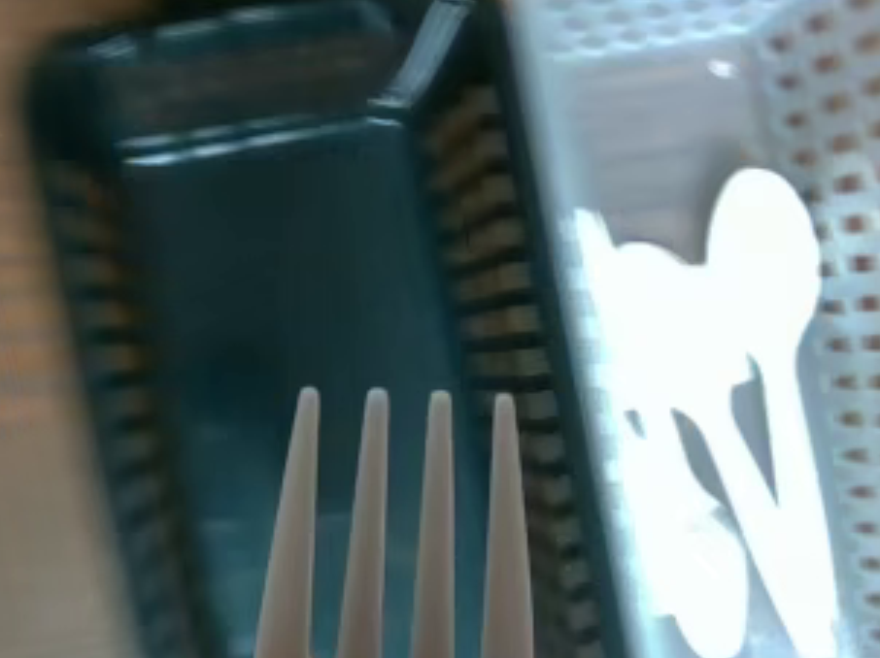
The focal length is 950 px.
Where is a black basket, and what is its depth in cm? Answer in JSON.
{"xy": [281, 147], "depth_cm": 31.5}
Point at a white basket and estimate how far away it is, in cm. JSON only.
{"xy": [747, 30], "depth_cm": 32.6}
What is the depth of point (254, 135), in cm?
31.2
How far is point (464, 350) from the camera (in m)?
0.318
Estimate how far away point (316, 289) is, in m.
0.321
